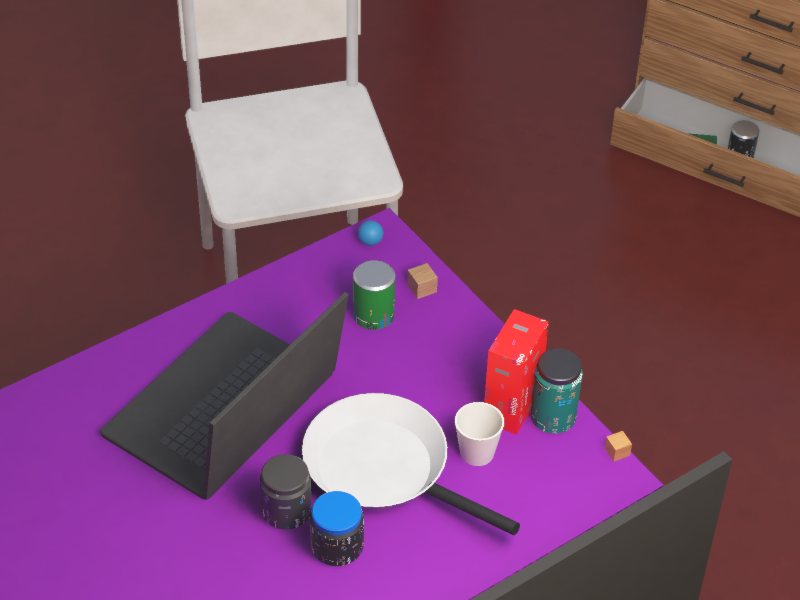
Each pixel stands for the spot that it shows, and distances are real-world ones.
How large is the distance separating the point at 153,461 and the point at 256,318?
1.215 feet

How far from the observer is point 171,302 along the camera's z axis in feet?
14.700

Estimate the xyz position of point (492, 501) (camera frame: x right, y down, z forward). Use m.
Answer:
(0.152, 0.332, 2.977)

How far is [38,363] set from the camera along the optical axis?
4.335m

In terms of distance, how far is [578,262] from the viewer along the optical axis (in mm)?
4601

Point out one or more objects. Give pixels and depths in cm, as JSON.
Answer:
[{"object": "pan", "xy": [384, 455], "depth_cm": 303.4}, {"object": "jar", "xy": [336, 528], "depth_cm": 281.5}]

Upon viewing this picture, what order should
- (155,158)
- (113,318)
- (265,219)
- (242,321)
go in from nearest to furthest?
(242,321), (265,219), (113,318), (155,158)

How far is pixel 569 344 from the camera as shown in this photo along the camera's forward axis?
14.459ft

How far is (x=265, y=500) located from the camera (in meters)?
2.891

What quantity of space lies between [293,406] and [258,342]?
0.174m

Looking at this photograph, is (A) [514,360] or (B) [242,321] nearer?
(A) [514,360]

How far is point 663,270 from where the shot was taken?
4.586 metres

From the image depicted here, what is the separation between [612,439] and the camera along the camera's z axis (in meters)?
3.031

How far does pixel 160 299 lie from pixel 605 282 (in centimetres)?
111.4

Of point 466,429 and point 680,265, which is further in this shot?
point 680,265

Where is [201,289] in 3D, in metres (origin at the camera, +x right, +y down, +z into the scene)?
(-0.495, -0.026, 4.513)

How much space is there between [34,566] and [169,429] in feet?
1.095

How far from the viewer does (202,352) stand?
3.175 metres
